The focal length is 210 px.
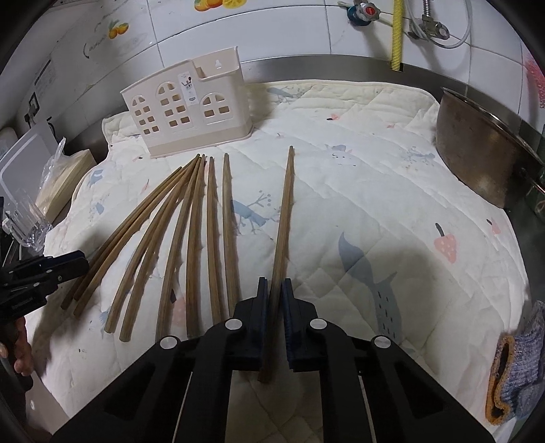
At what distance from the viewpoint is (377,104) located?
0.282 metres

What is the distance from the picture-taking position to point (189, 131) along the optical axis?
0.270 m

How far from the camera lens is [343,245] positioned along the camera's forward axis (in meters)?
0.143

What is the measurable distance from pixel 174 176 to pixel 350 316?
24.5 centimetres

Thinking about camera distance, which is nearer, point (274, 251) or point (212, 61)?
point (274, 251)

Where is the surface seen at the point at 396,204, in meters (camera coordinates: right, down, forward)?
(0.111, -0.024, 0.162)

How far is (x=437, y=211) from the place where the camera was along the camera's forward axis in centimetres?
14.9

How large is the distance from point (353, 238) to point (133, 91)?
0.351 m

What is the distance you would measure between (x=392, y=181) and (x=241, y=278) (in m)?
0.170

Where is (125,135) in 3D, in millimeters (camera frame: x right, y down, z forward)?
(-343, -226, 365)

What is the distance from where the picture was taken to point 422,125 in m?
0.263

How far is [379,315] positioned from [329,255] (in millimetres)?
54

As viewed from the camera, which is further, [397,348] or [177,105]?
[177,105]

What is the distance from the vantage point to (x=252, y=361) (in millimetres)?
61

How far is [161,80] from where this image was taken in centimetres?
20.1

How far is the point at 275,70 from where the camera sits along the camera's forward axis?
283 mm

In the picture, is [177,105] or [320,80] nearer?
[177,105]
